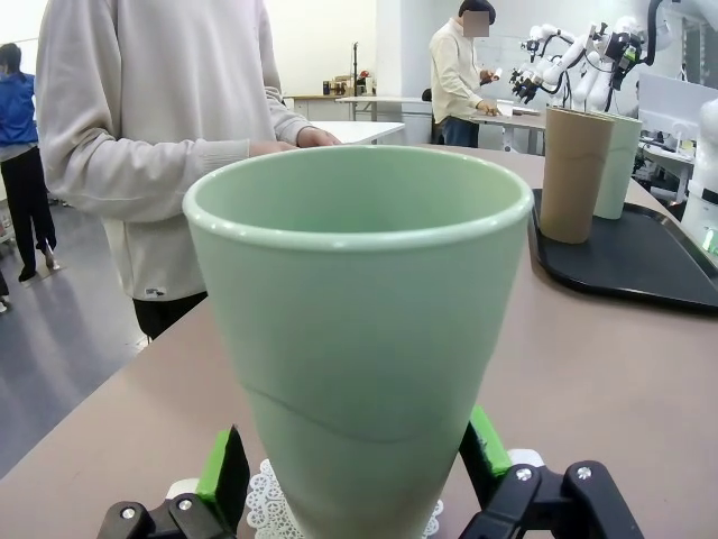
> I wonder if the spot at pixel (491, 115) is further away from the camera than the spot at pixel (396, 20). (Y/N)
N
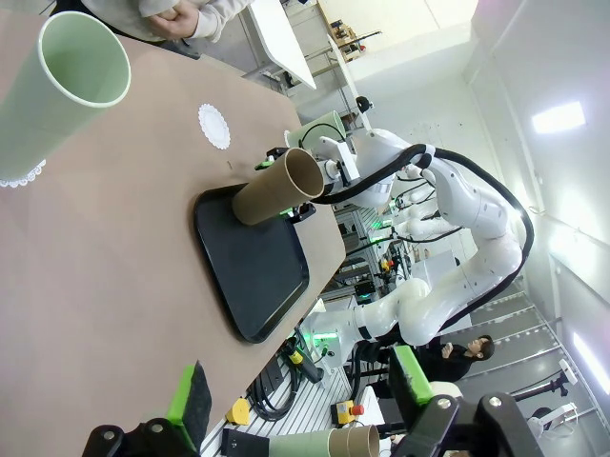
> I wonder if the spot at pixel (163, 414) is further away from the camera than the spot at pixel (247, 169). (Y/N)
N
